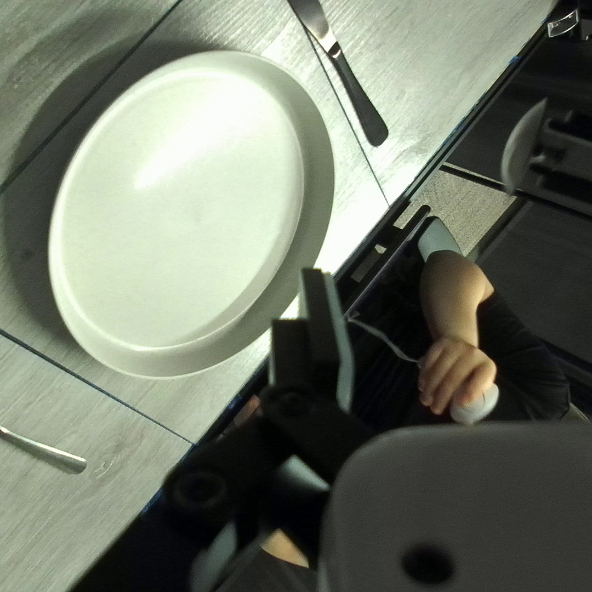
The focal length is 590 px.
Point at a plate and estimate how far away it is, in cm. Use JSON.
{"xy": [194, 202], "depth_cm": 45.0}
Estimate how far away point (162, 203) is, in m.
0.432
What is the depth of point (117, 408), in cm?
49.0
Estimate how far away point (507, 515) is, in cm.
6.9
